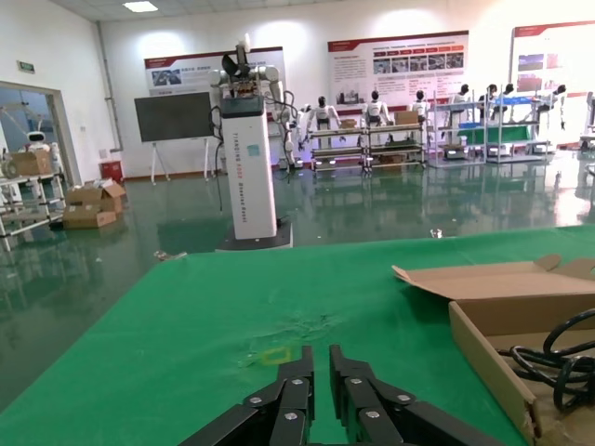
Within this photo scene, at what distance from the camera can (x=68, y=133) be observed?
5825 mm

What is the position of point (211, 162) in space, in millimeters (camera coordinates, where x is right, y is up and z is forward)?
(-1515, 1073, 6629)

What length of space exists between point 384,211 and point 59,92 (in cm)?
530.9

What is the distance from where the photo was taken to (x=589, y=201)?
3595 mm

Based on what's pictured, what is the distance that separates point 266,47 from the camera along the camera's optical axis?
6313 mm

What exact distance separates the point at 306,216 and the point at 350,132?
245.0 cm

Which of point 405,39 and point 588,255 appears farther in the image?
point 405,39

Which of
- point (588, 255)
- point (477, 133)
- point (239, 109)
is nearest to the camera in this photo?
point (588, 255)

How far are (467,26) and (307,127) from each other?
3.266 metres

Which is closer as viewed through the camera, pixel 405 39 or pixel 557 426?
pixel 557 426

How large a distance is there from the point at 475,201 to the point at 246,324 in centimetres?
386.0

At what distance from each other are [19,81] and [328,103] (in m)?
4.671

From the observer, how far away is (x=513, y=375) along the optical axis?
0.331 m

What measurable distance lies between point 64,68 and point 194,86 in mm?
2017

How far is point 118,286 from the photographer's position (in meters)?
2.735

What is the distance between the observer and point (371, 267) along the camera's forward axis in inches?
29.21

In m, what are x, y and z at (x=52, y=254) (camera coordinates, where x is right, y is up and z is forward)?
(-2.353, -0.320, 3.506)

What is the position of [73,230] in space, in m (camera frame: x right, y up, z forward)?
(-2.544, -0.112, 4.163)

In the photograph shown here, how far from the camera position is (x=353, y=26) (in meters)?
6.194

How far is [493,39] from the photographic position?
6.093 m

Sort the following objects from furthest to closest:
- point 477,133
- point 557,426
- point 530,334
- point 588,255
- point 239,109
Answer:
point 477,133 > point 239,109 > point 588,255 > point 530,334 > point 557,426

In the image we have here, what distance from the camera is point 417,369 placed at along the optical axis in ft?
1.459

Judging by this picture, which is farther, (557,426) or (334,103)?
(334,103)
